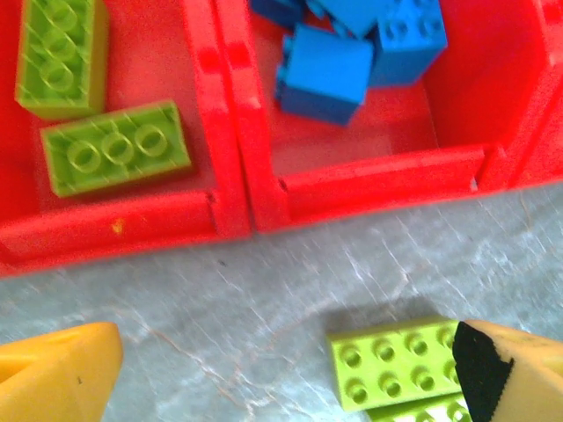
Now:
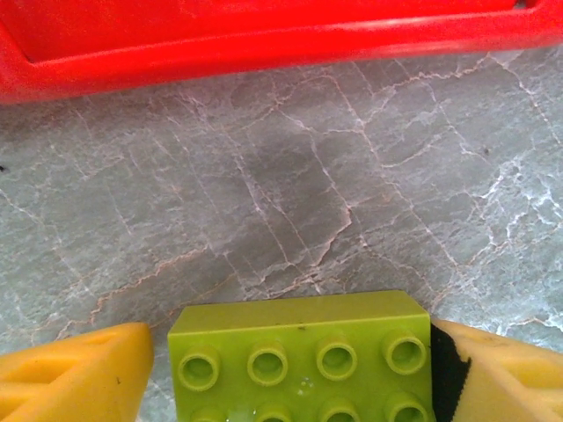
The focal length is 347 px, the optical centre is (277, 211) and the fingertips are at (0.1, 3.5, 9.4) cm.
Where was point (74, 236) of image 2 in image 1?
[261, 298]
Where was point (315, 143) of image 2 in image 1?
[385, 241]
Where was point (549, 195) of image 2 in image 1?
[506, 259]
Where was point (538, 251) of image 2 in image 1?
[507, 289]
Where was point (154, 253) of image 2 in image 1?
[305, 304]
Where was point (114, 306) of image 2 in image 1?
[284, 337]
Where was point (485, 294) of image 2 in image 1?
[484, 315]
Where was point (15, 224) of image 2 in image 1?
[229, 293]
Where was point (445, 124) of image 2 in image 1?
[448, 226]
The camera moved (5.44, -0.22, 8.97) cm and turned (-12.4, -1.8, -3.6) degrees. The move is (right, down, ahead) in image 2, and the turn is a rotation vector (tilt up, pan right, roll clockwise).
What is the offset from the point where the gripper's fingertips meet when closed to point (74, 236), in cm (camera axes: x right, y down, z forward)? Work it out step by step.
Same point in image 1: (261, 298)
Lens distortion: small
Corrected for the turn = (261, 298) rotated by (12.4, 1.8, 3.6) degrees = (269, 220)
Shift in x = 269 − 74 = 195 px
Pixels from centre = 269 − 277 = -8 px
Depth = (focal length × move right − pixels from centre × move ahead) ÷ shift = (347 × 5.44 − (-8) × 8.97) ÷ 195 = (1887.68 − (-71.76)) ÷ 195 = 1959.44 ÷ 195 = 10.0 cm
Right of the camera = (x − centre x) × depth ÷ focal length = (74 − 277) × 10.0 ÷ 347 = -5.9 cm
Down from the camera = (y − centre y) × depth ÷ focal length = (236 − 211) × 10.0 ÷ 347 = 0.7 cm
Offset = (right, down, depth) − fingertips = (-5.9, 0.7, 10.0) − (0.1, 3.5, 9.4) = (-6.0, -2.8, 0.6) cm
Between the fingers? no
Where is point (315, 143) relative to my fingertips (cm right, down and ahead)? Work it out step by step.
Same point in image 1: (385, 241)
Lens distortion: small
Corrected for the turn = (385, 241) rotated by (12.4, 1.8, 3.6) degrees = (398, 173)
Shift in x = 398 − 315 = 83 px
Pixels from centre = 398 − 277 = 121 px
Depth = (focal length × move right − pixels from centre × move ahead) ÷ shift = (347 × 5.44 − 121 × 8.97) ÷ 83 = (1887.68 − 1085.37) ÷ 83 = 802.31 ÷ 83 = 9.7 cm
Right of the camera = (x − centre x) × depth ÷ focal length = (315 − 277) × 9.7 ÷ 347 = 1.1 cm
Down from the camera = (y − centre y) × depth ÷ focal length = (143 − 211) × 9.7 ÷ 347 = -1.9 cm
Offset = (right, down, depth) − fingertips = (1.1, -1.9, 9.7) − (0.1, 3.5, 9.4) = (1.0, -5.4, 0.3) cm
Between the fingers? no
